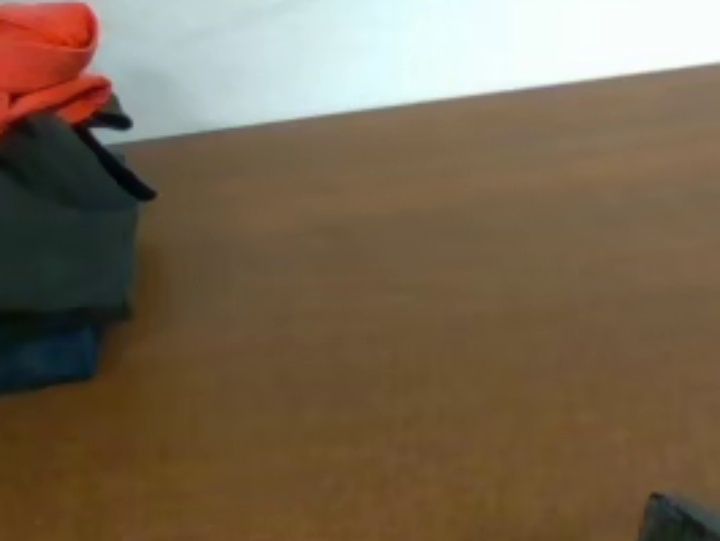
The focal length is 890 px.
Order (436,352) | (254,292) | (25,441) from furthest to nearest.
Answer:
(254,292) > (436,352) > (25,441)

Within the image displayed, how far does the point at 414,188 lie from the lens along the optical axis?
527 mm

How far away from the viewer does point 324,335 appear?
1.350 ft

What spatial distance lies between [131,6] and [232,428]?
0.324 m

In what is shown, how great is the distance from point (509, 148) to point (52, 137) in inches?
11.62

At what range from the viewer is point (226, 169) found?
560mm

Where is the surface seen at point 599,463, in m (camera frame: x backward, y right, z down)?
(-0.343, 0.085, 0.070)

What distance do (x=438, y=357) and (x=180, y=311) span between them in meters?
0.128

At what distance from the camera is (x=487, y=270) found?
0.454 meters

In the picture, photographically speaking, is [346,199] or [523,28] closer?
[346,199]

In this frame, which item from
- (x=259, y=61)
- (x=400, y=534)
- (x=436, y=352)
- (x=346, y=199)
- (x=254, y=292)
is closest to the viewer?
(x=400, y=534)

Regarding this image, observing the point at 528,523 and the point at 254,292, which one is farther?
the point at 254,292

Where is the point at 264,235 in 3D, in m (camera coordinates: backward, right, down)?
(-0.491, -0.054, -0.020)

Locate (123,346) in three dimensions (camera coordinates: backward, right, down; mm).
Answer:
(-408, -112, 36)

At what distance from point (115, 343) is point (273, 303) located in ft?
0.260

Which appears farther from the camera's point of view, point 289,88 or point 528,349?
point 289,88

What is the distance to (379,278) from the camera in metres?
0.450

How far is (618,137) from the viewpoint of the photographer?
57.4 cm

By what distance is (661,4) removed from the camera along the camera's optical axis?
2.079 ft

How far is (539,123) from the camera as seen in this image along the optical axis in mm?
595

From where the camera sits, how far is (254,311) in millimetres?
430

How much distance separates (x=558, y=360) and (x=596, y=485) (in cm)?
7.1

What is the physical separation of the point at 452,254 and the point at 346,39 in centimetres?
20.7
